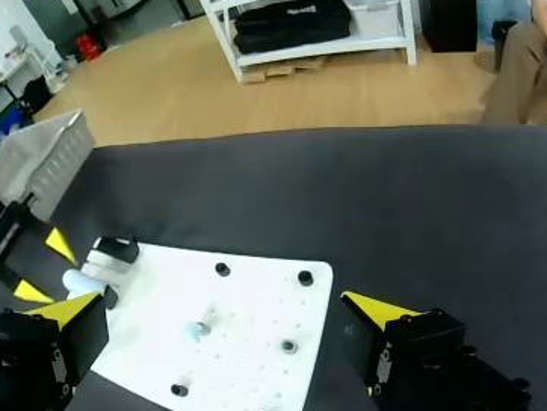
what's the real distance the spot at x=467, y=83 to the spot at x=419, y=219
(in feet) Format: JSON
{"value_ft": 5.3}
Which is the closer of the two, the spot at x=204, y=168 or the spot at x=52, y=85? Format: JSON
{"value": "spot at x=204, y=168"}
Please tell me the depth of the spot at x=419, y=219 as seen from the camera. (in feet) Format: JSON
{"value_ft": 0.9}
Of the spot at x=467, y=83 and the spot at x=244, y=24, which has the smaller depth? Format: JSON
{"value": "spot at x=467, y=83"}
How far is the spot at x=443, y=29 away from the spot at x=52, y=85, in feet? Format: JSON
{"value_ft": 14.7}
